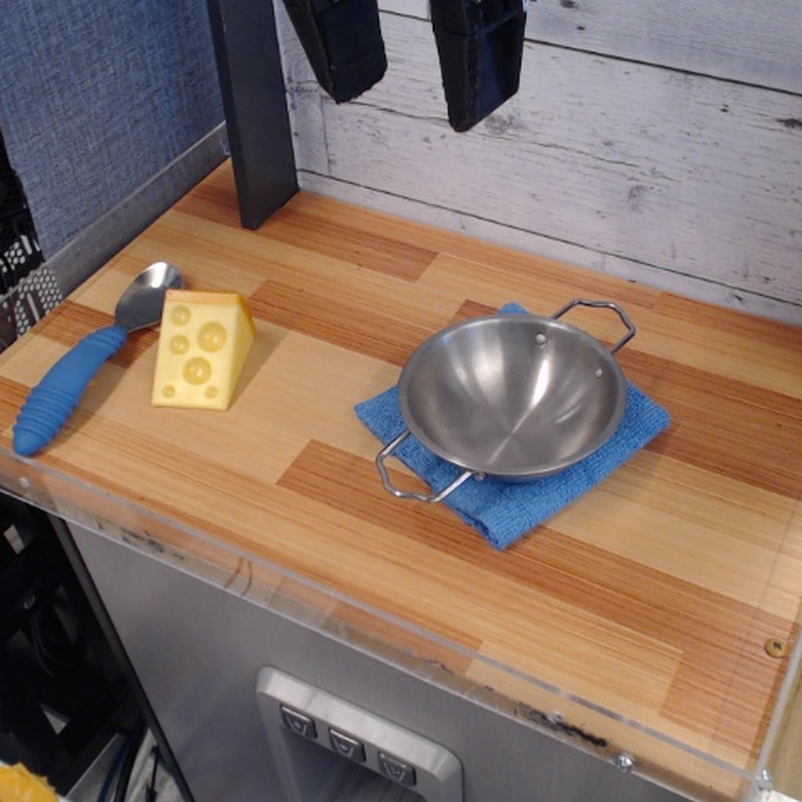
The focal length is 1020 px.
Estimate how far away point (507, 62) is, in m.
0.319
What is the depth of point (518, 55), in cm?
31.4
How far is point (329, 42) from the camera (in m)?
0.337
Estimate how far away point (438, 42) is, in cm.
29.9
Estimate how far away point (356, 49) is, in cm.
34.7
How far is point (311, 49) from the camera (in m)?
0.338
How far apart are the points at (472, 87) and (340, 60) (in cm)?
6.2
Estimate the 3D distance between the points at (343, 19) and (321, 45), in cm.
1.3
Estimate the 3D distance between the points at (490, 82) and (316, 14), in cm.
6.2
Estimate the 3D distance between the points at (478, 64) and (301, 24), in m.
0.071
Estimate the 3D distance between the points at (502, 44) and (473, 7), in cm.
3.1
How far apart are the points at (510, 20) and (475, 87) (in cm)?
2.4
